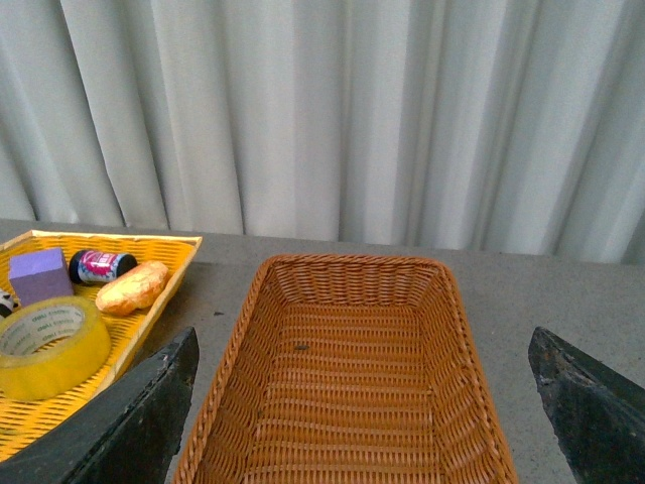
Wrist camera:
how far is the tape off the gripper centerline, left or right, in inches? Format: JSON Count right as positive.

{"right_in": -11.2}

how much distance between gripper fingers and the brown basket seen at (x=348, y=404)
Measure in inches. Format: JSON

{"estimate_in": 12.9}

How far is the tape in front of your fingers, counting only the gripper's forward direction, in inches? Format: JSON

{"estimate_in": 8.7}

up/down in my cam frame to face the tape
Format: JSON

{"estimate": "down"}

